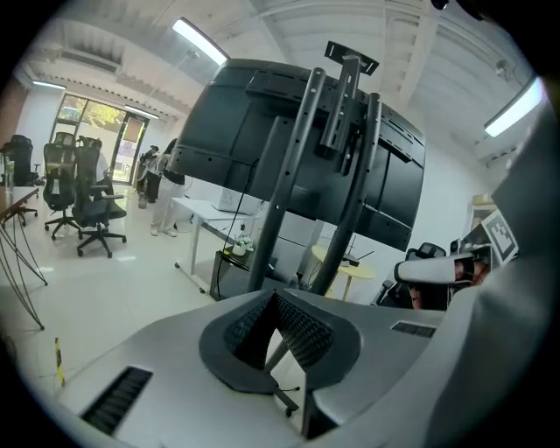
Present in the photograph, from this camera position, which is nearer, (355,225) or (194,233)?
(355,225)

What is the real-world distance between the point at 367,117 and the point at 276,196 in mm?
406

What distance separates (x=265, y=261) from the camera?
37.1 centimetres

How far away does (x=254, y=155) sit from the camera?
0.44 meters

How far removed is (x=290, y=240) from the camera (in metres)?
1.27

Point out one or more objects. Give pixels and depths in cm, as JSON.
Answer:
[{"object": "stand", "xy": [288, 166], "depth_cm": 32.6}]

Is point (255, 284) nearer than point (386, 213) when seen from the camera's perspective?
Yes

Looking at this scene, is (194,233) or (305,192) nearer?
(305,192)

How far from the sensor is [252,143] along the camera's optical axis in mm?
437

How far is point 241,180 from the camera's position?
17.42 inches

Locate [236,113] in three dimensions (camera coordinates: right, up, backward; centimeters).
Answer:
(-16.5, 42.7, -42.5)

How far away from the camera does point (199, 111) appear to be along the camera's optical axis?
424 mm

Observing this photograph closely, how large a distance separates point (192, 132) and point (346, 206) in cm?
64.3

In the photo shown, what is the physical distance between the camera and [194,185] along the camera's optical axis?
248.8 cm

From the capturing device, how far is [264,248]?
1.183 ft

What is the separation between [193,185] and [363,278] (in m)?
3.18

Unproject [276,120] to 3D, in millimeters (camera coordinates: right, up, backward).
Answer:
(-9, 362, -407)

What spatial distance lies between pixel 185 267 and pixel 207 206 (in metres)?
0.72
